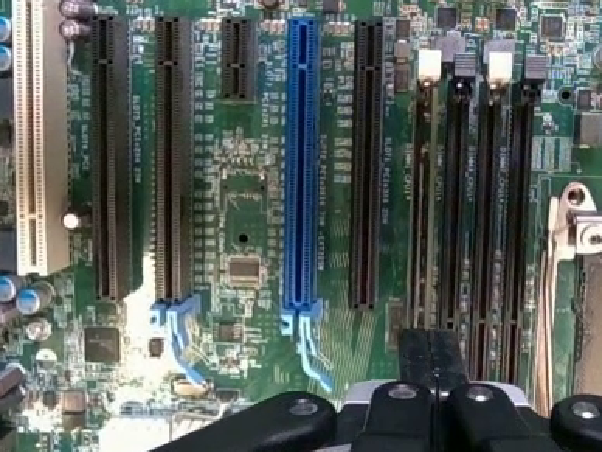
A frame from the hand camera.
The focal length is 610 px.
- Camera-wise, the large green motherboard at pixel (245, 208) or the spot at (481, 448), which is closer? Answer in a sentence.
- It's the spot at (481, 448).
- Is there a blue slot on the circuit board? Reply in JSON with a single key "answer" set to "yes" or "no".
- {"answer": "yes"}
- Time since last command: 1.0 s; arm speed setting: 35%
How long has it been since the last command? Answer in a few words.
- 1.0 s
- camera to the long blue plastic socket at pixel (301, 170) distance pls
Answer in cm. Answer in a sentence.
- That's 19.2 centimetres.
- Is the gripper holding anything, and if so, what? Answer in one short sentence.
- The gripper doesn't appear to be holding anything.
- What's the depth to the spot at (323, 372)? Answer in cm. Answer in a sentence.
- I'd estimate 20.6 centimetres.
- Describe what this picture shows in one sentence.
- A black gripper is positioned over a green computer motherboard with a row of long expansion slots, memory slots and part of a metal CPU socket at the right edge.
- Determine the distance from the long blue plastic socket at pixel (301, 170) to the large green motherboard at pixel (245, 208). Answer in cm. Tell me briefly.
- roughly 2.3 centimetres
